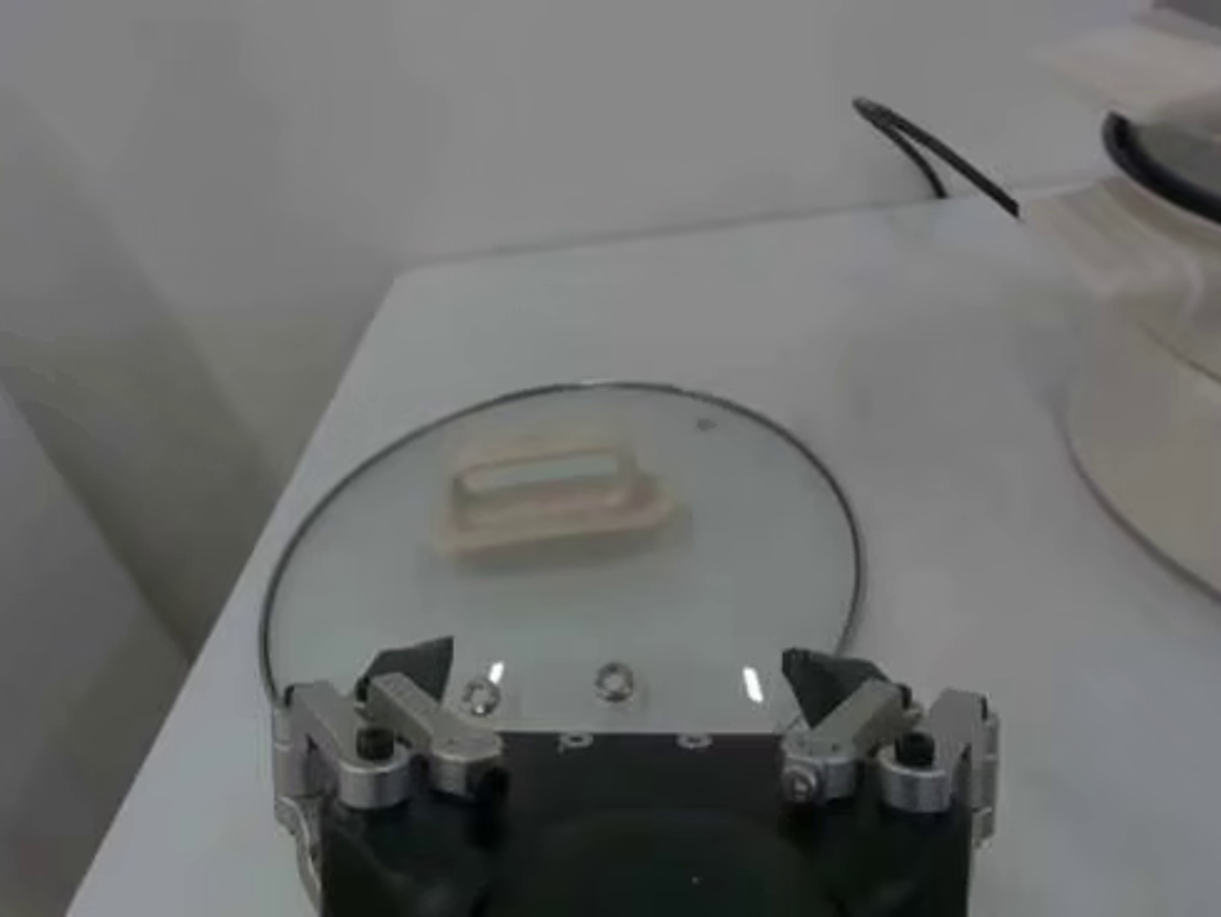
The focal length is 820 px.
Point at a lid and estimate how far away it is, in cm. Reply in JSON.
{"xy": [604, 529], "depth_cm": 36.4}
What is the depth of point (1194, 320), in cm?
28.8
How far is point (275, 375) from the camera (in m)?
0.763
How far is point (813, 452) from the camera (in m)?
0.437
